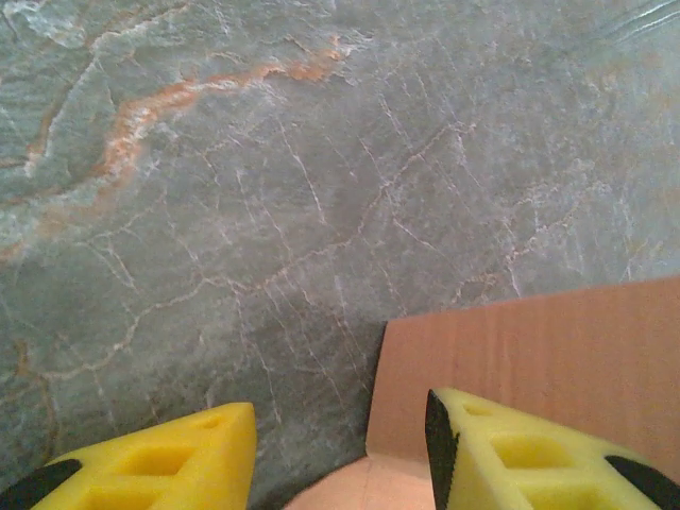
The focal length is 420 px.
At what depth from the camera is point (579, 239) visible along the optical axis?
23.0cm

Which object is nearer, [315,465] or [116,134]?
[116,134]

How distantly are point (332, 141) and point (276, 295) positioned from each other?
0.170 feet

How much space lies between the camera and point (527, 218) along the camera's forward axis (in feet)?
0.650

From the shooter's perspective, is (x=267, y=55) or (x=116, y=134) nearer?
(x=116, y=134)

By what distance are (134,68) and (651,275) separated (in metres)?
0.340

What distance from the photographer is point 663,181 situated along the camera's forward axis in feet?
1.081

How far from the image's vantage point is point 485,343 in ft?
0.343

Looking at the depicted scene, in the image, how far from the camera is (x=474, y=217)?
0.566 feet

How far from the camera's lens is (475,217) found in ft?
0.568

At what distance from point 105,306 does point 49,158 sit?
0.107ft

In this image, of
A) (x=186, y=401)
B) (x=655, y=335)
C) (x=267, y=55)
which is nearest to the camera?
(x=655, y=335)

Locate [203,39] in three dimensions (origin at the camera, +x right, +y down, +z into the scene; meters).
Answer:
(-0.034, -0.057, 0.109)

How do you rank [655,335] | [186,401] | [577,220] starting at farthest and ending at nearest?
[577,220], [186,401], [655,335]

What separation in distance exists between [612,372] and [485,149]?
125 millimetres

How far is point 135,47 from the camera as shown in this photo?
0.323 ft

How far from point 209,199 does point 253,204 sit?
0.47 inches

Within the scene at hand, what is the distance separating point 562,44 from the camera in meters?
0.241

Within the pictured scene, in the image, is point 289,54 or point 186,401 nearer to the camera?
point 186,401

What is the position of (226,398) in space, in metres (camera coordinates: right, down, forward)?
(-0.027, 0.035, 0.103)

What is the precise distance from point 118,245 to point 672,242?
393mm

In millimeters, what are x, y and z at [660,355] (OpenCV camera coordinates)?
(59, 18, 75)

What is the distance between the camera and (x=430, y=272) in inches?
6.03
